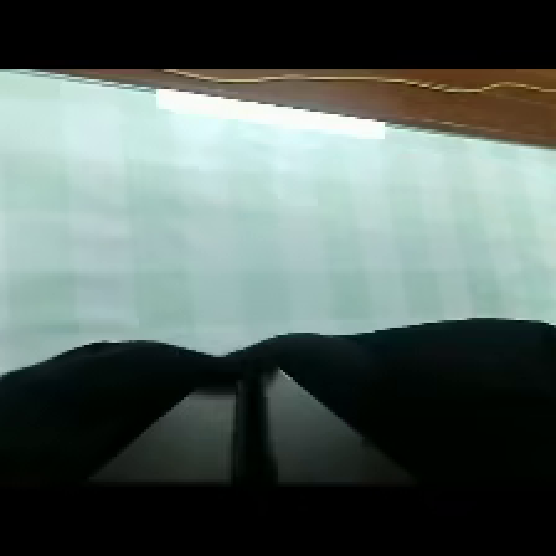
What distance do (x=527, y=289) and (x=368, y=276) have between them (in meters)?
0.188

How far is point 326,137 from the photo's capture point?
490mm

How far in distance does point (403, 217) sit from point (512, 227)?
13.8 centimetres

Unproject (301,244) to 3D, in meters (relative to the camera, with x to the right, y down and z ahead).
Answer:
(0.032, -0.033, 0.453)

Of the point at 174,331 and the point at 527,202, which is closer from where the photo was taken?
the point at 174,331

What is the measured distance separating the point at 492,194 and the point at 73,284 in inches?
16.00

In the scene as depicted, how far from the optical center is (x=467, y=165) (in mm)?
565

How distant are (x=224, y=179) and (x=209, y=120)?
0.154ft

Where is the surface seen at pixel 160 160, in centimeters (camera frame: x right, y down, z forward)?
(-6.8, -8.8, 41.2)

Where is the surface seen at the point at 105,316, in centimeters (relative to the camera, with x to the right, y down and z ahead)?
(-9.5, 1.8, 36.8)

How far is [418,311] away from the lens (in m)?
0.492

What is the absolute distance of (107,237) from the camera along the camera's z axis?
38.1 cm

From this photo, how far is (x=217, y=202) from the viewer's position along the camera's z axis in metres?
0.426

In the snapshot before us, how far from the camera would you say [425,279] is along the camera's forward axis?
0.505m

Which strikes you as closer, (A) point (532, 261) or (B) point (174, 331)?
(B) point (174, 331)

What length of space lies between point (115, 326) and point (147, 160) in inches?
4.66

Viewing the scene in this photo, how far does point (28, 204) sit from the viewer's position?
0.362 m

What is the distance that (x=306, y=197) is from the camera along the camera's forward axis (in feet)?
1.527

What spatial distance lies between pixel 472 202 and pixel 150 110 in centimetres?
31.2

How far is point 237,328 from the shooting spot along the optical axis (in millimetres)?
410
